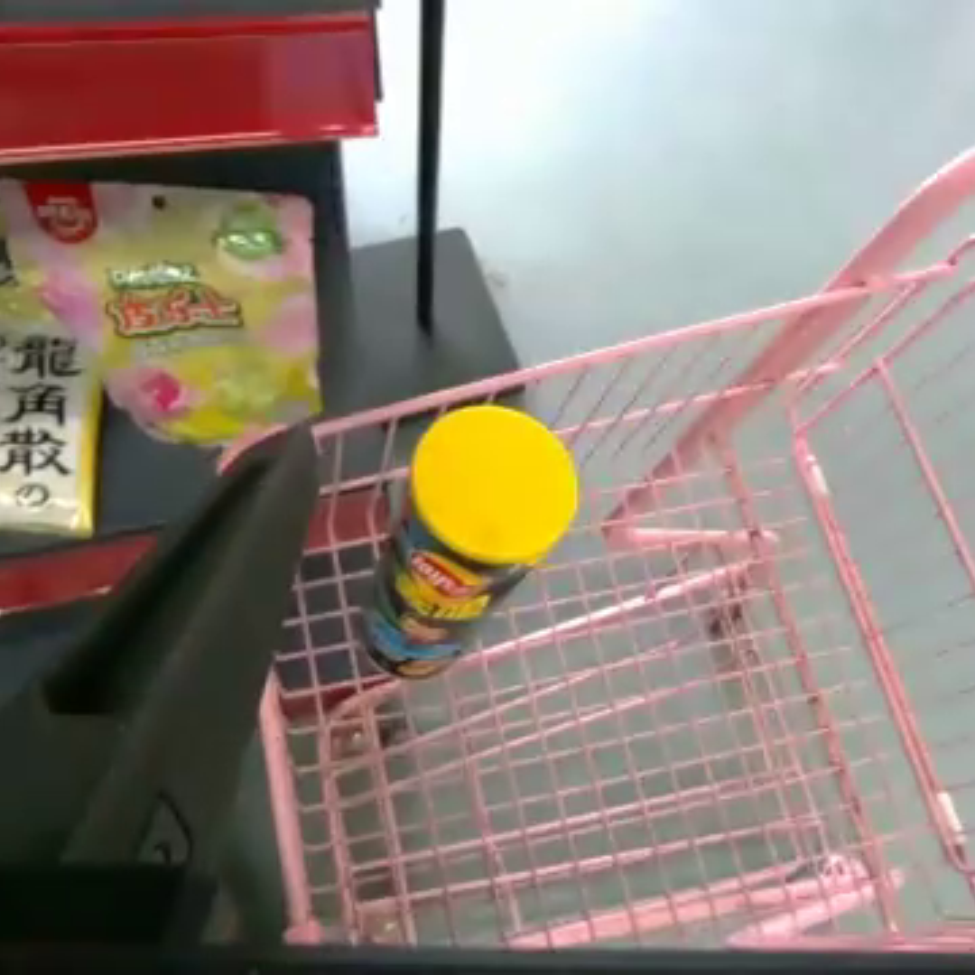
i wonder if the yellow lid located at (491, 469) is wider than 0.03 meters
Yes

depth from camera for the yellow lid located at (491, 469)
13.9 inches

